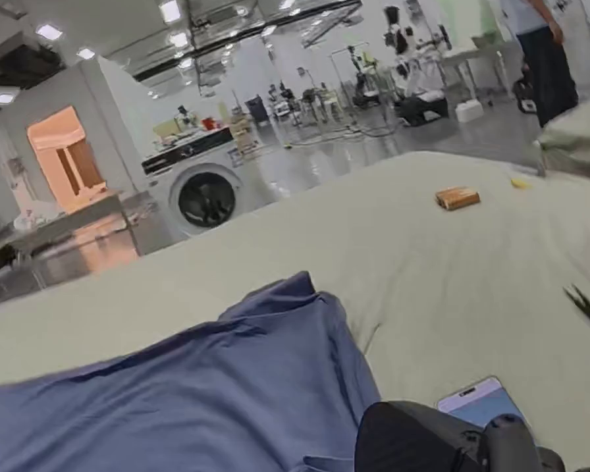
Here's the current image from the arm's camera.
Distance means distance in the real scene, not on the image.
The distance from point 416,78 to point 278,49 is 14.7 ft.
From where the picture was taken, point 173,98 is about 26.0 ft away.
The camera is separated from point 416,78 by 15.4 ft.
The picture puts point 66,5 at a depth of 21.1 ft.
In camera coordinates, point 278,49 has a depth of 26.4 ft.
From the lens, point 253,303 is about 1.8 ft away.
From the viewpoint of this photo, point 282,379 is 1.4 ft away.
